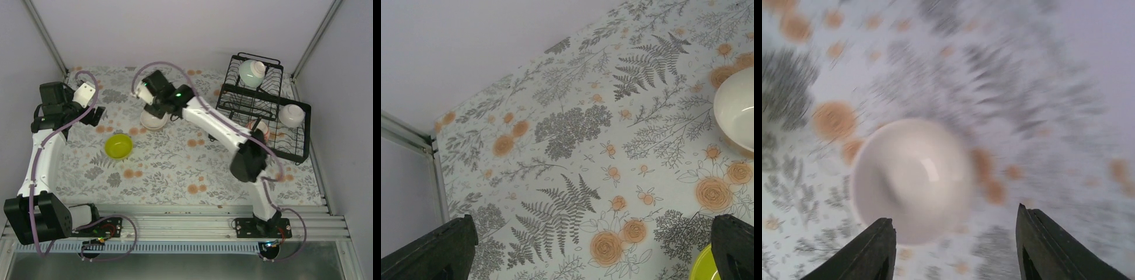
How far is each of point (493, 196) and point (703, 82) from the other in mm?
362

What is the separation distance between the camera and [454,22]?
0.41m

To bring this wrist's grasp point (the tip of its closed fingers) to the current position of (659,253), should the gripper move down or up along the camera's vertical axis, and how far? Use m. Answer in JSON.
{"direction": "down", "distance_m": 0.097}

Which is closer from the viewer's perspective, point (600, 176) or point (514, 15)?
point (600, 176)

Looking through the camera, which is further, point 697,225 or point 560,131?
point 560,131

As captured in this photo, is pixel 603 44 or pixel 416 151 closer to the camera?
pixel 603 44

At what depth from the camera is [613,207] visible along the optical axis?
1.071 feet

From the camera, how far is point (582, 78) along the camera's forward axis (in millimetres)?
442

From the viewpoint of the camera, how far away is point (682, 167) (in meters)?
0.32

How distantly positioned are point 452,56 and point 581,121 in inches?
9.97

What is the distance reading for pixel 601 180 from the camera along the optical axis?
347 mm

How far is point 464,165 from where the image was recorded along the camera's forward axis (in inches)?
17.73

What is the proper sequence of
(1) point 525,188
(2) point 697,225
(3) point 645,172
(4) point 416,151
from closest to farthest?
1. (2) point 697,225
2. (3) point 645,172
3. (1) point 525,188
4. (4) point 416,151

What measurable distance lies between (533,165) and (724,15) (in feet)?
1.30

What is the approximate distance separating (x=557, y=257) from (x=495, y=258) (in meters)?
0.09

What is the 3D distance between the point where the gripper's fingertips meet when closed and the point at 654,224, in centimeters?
23.6

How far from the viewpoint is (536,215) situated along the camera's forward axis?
0.36m

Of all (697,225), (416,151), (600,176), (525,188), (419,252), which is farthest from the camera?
(416,151)

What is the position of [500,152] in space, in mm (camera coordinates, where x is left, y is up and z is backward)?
(111, -22, -433)

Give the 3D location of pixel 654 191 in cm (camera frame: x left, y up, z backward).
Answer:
(-11.1, -6.6, -31.6)

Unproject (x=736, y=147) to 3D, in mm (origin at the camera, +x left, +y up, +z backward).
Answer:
(-183, -8, -257)

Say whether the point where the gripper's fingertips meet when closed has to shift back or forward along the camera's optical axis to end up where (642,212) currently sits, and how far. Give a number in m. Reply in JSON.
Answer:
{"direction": "forward", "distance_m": 0.215}

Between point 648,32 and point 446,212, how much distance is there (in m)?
0.46

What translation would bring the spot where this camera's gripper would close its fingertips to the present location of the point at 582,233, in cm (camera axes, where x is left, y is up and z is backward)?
(-1.0, -8.7, -23.1)

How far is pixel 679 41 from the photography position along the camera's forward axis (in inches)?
15.83

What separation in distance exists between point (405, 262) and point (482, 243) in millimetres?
337

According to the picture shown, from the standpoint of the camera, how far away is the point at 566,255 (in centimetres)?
32.2
